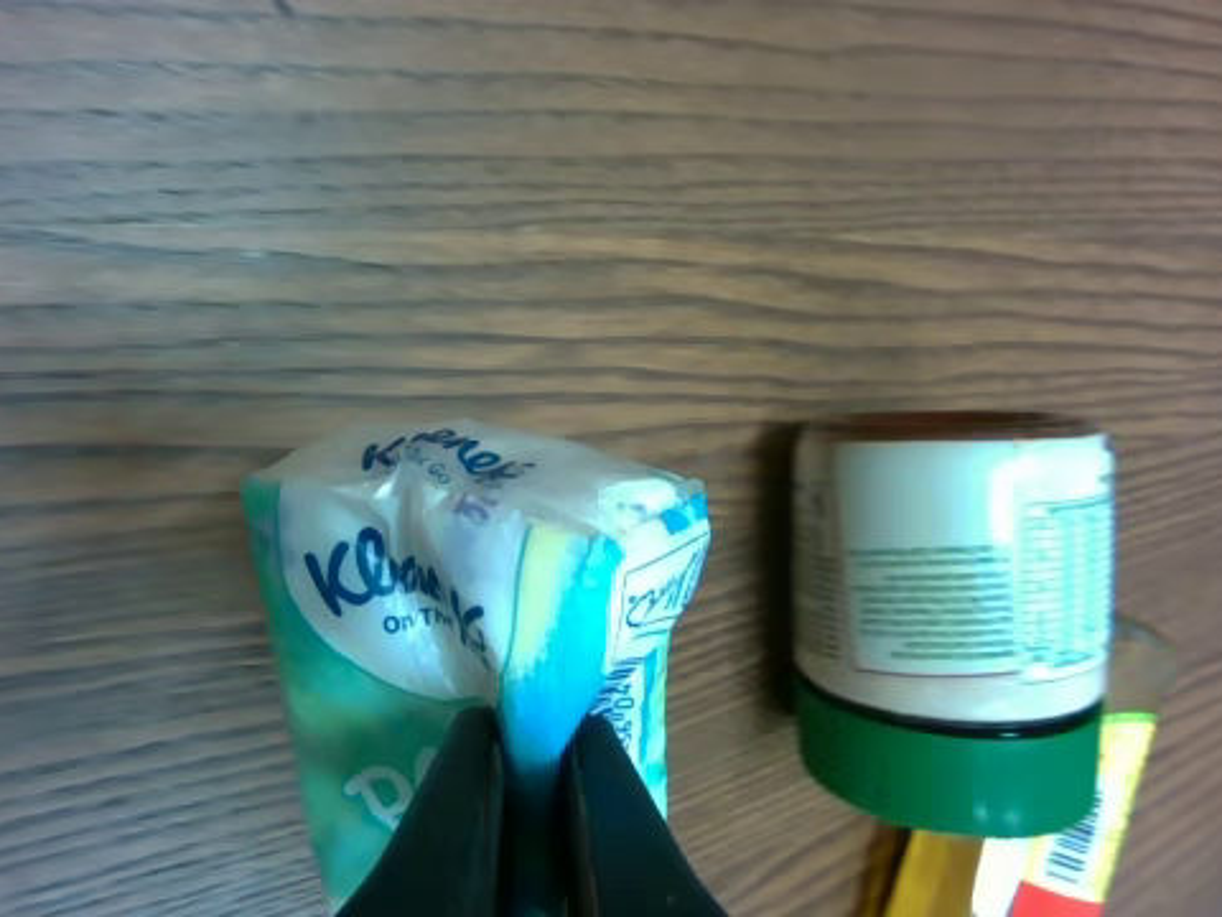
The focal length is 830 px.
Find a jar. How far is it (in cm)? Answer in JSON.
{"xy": [953, 576], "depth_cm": 16.5}
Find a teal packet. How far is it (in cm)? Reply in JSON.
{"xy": [482, 556], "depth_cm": 9.0}
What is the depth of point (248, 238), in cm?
15.0
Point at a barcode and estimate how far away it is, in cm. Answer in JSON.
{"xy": [1060, 857], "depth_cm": 21.5}
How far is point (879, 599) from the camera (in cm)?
17.2
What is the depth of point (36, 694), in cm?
13.9
